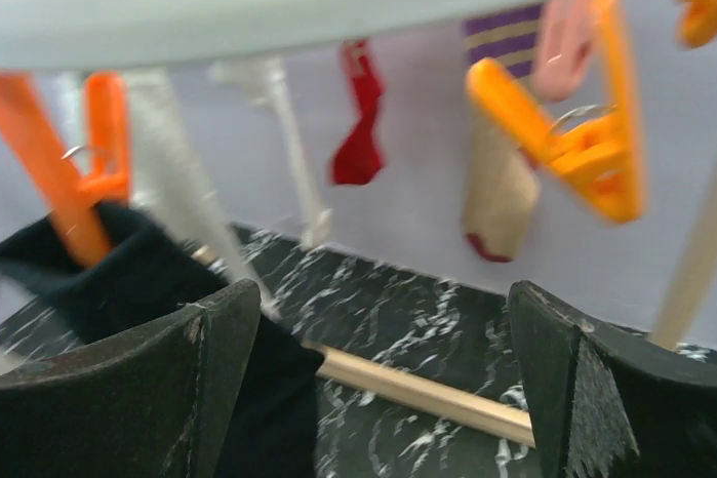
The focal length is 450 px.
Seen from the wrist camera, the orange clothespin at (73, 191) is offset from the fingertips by 3.4 inches left.
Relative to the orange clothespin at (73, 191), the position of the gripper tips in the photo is lower.
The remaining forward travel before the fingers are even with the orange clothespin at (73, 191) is 0.3 inches.
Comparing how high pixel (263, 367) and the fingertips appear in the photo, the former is lower.
